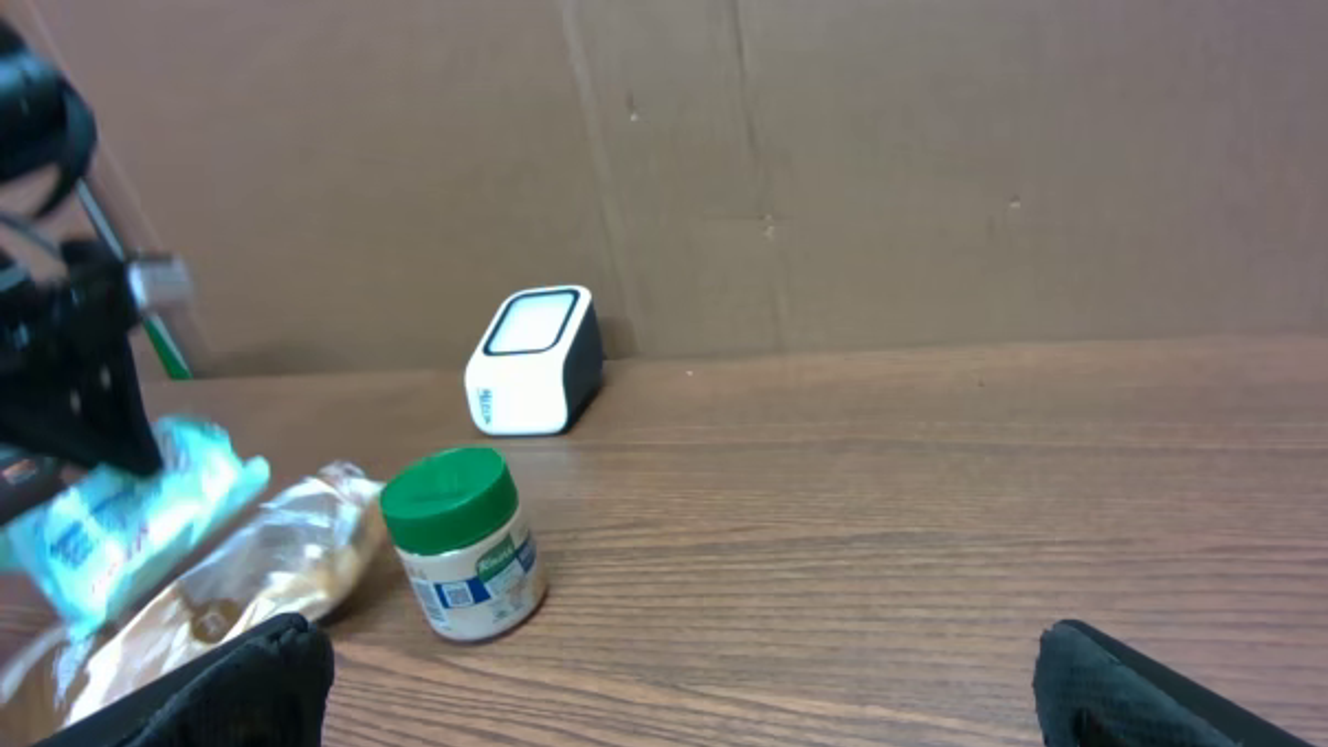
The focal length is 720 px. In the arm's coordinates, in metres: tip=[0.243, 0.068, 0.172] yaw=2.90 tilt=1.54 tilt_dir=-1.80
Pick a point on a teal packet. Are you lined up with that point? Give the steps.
Teal packet: pixel (100, 541)
Where the gripper would land if lowered vertically: below the picture
Offset right in the picture ~ -0.335 m
Offset up in the picture ~ 0.220 m
Picture right, in the arm's axes = (cos(yaw), sin(yaw)) = (cos(2.90), sin(2.90)) = (-0.971, 0.239)
Picture up, in the arm's axes = (-sin(yaw), cos(yaw)) = (-0.239, -0.971)
Move = offset right * picture right + offset up * picture up = -0.335 * (-0.971, 0.239) + 0.220 * (-0.239, -0.971) = (0.273, -0.294) m
Target = tip + move = (0.243, 0.068) + (0.273, -0.294) = (0.516, -0.226) m
Length of the move = sqrt(0.273**2 + (-0.294)**2) = 0.401 m
Lined up (within 0.02 m)? 0.401 >= 0.02, so no
